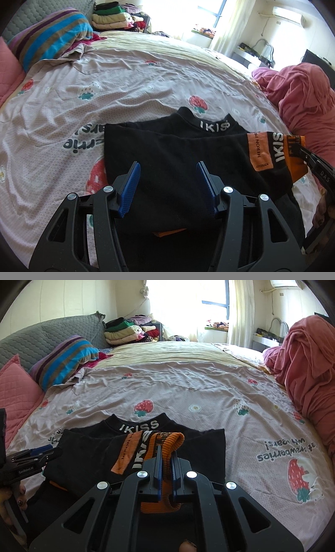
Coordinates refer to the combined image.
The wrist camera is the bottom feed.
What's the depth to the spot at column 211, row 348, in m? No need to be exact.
1.07 meters

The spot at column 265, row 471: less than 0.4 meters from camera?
Yes

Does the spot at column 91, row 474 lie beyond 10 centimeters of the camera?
Yes

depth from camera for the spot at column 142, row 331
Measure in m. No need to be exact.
1.57 meters

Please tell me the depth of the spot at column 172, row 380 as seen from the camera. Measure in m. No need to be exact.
0.49 meters

